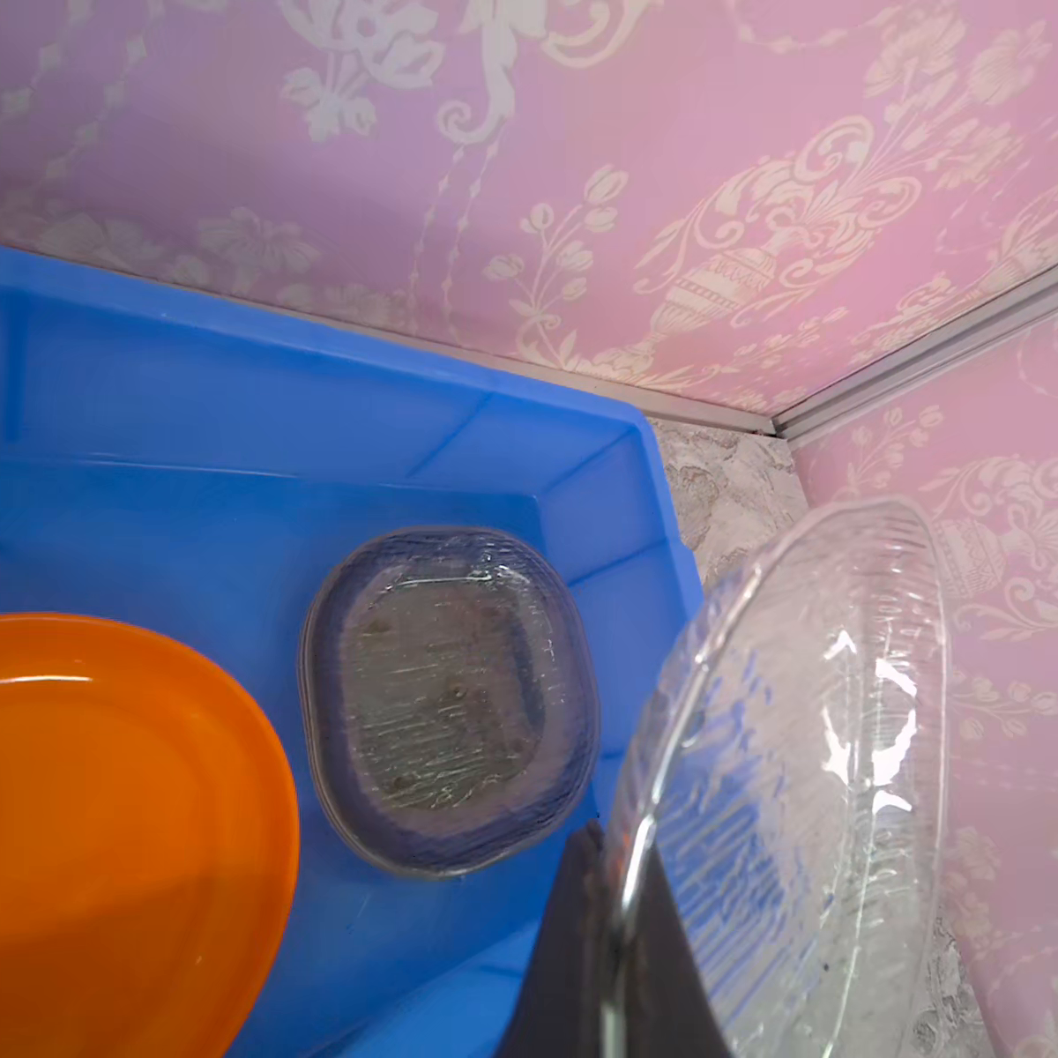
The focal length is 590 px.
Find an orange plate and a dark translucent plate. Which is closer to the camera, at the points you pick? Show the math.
Orange plate: at (36, 809), depth ≈ 18.0 cm
Dark translucent plate: at (448, 689), depth ≈ 28.8 cm
Comparison: 18.0 < 28.8
Closer: orange plate
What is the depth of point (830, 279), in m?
0.469
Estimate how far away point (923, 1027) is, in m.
0.500
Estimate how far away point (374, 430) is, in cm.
26.2
